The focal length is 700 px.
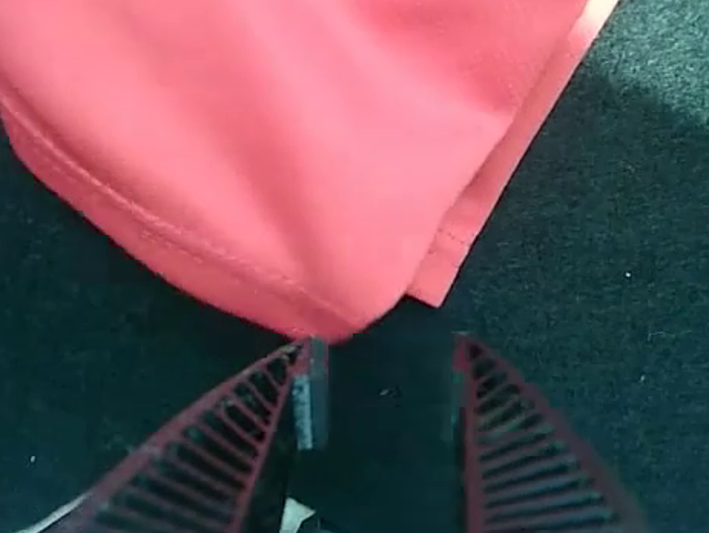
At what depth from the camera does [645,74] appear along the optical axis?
0.542 ft

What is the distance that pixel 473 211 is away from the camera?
0.589ft

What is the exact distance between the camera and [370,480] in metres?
0.216

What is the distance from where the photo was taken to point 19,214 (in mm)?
184

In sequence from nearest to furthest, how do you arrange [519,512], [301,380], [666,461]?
[519,512] → [301,380] → [666,461]

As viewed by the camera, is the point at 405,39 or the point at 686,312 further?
the point at 686,312

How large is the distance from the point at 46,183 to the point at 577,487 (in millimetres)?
145

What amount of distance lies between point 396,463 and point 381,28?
12.8 cm

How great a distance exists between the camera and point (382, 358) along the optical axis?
0.199 m

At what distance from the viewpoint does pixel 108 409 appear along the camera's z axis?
0.208m

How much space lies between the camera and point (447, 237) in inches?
7.16

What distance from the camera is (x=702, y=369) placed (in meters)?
0.197

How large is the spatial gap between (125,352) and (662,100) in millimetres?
157

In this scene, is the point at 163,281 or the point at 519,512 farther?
the point at 163,281

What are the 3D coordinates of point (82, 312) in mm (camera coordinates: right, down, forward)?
(-76, 13, 195)

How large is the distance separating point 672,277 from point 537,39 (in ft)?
0.248

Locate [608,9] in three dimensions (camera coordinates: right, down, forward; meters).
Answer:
(0.057, -0.058, 0.158)

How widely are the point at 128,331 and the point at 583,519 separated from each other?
14.4cm

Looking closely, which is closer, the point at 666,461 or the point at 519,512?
the point at 519,512

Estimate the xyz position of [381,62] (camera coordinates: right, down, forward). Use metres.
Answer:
(0.006, -0.044, 0.149)

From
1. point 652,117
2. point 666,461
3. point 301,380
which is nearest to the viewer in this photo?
point 301,380

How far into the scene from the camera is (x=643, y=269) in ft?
0.608

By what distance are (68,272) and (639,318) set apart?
0.512ft
